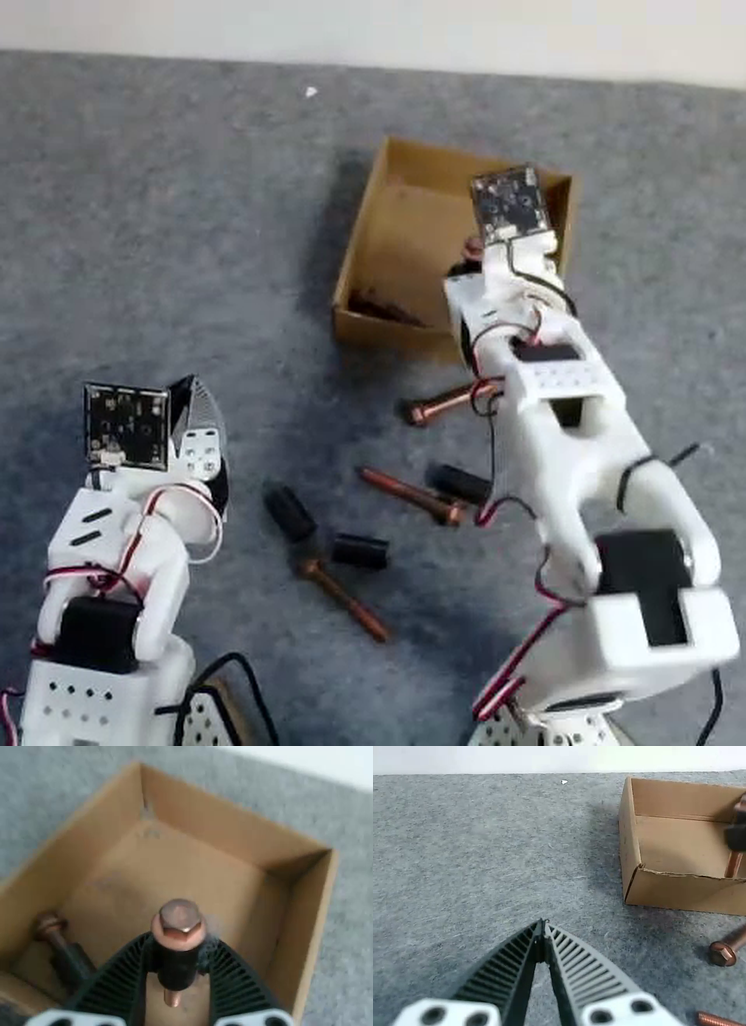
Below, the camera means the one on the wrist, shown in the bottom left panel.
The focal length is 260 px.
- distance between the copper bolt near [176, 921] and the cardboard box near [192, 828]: 5.4 inches.
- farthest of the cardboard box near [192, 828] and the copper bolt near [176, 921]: The cardboard box.
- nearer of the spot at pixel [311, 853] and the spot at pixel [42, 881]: The spot at pixel [42, 881].
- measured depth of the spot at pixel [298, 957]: 5.6 inches.
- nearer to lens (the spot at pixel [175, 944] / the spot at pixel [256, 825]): The spot at pixel [175, 944].
